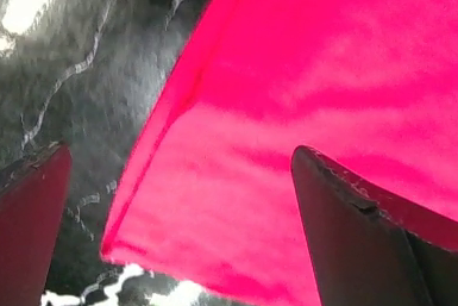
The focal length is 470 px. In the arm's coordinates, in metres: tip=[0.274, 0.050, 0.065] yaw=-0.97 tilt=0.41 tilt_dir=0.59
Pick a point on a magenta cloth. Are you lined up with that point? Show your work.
Magenta cloth: at (381, 30)
Spot straight below the gripper: (181, 88)
Gap right in the picture ≈ 0.078 m
Gap up in the picture ≈ 0.028 m
Picture right, in the arm's axes = (cos(yaw), sin(yaw)) = (cos(-0.97), sin(-0.97)) = (0.565, -0.825)
Picture up, in the arm's axes = (-sin(yaw), cos(yaw)) = (0.825, 0.565)
Move = gap right × picture right + gap up × picture up = 0.078 × (0.565, -0.825) + 0.028 × (0.825, 0.565) = (0.067, -0.049) m
Target = tip + move = (0.274, 0.050) + (0.067, -0.049) = (0.341, 0.001) m
Length of the move = √(0.067² + (-0.049)²) = 0.083 m
Lined up (within 0.02 m)? 0.083 ≥ 0.02, so no
